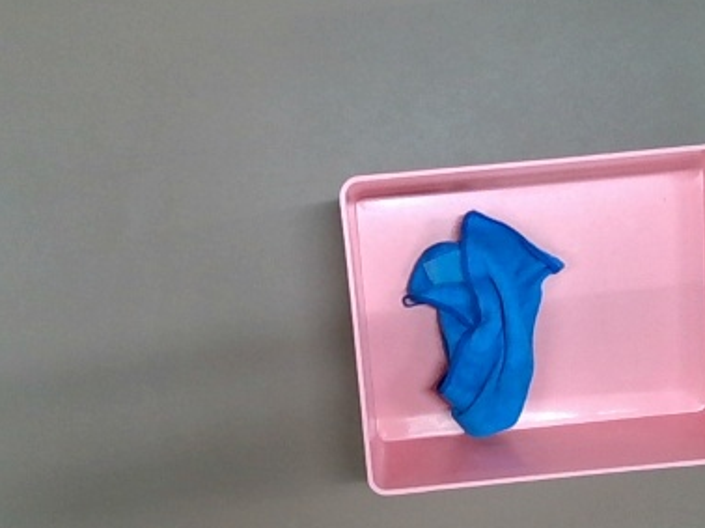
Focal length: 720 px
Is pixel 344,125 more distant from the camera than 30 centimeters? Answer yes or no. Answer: yes
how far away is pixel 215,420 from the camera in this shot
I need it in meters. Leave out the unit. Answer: 0.635
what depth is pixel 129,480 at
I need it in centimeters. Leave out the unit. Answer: 64.0
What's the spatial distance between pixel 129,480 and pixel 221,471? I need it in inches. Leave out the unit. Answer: 3.3
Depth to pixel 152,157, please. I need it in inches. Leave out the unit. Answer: 24.4
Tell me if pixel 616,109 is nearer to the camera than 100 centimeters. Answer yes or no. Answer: yes
